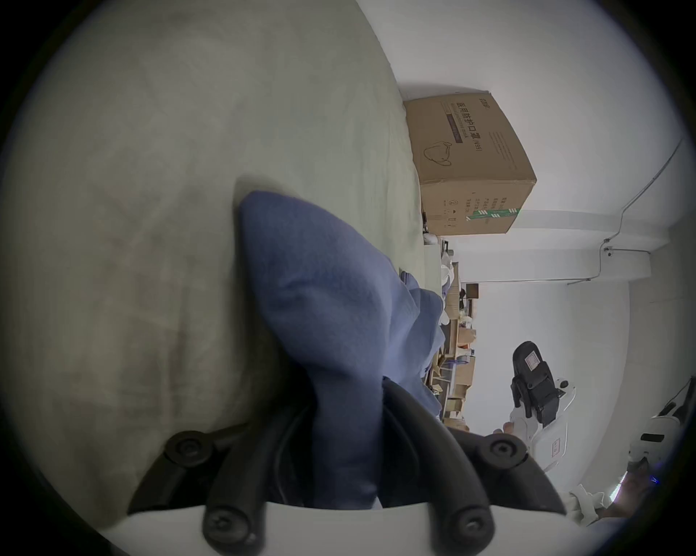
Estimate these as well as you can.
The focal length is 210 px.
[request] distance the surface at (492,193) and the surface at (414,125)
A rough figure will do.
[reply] 468 mm
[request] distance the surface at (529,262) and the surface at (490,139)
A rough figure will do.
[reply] 2671 mm
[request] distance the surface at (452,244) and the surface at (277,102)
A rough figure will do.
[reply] 3152 mm
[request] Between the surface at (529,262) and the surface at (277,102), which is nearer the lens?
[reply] the surface at (277,102)
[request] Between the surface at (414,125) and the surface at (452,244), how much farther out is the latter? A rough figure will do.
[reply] 2017 mm
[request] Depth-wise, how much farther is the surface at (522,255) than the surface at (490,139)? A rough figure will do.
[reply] 1728 mm
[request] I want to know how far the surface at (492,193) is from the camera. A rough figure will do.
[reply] 646 mm
